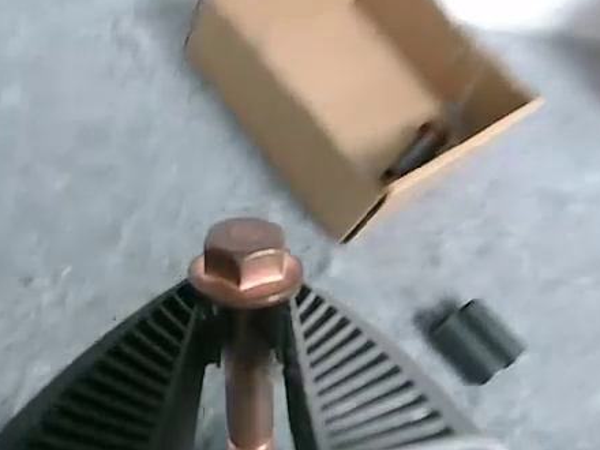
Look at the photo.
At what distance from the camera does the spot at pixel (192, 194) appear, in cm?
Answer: The camera is 31.4 cm from the spot at pixel (192, 194).
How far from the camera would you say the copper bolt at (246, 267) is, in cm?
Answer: Its depth is about 11.3 cm.
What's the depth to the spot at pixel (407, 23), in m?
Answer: 0.427 m, roughly.
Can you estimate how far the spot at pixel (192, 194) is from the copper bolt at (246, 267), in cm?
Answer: approx 20.7 cm
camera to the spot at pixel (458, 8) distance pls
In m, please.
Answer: Its depth is about 0.494 m.
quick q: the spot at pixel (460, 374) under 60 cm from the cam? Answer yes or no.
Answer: yes
